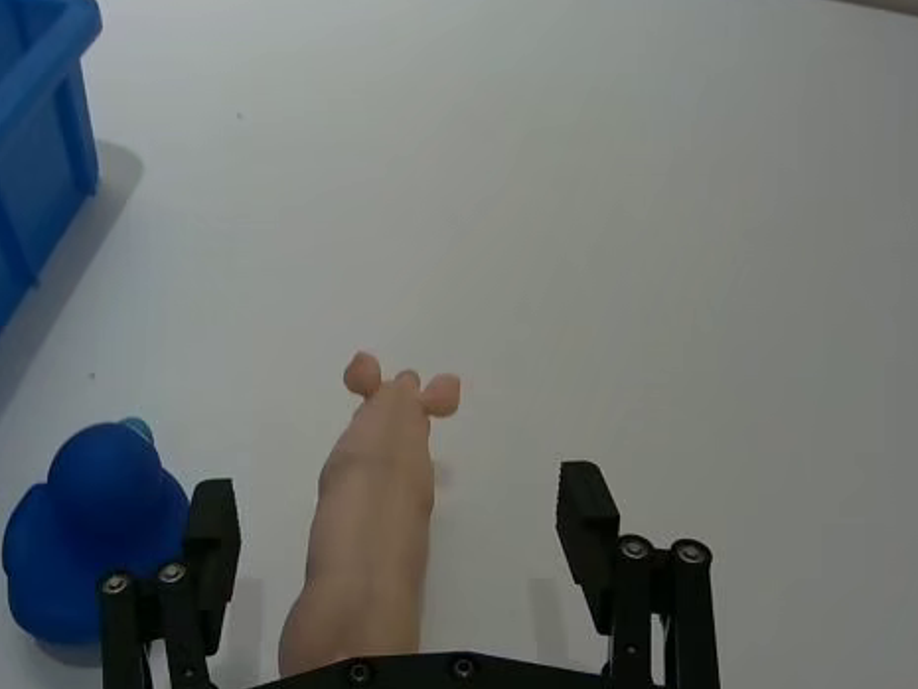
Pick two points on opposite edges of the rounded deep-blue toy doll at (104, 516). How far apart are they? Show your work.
True span ≈ 4.9 cm
Endpoints: (13, 614), (159, 459)
Span in the image = sqrt((159 - 13)^2 + (614 - 459)^2) = 213 px
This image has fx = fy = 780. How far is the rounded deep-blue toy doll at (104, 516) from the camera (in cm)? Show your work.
Depth = focal length * true span / span in the image = 780 * 4.9 / 213 = 17.9 cm
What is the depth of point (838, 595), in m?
0.230
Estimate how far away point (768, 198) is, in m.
0.345
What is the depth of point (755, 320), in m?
0.299
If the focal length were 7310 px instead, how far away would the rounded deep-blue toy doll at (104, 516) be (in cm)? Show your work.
Depth = focal length * true span / span in the image = 7310 * 4.9 / 213 = 168.2 cm
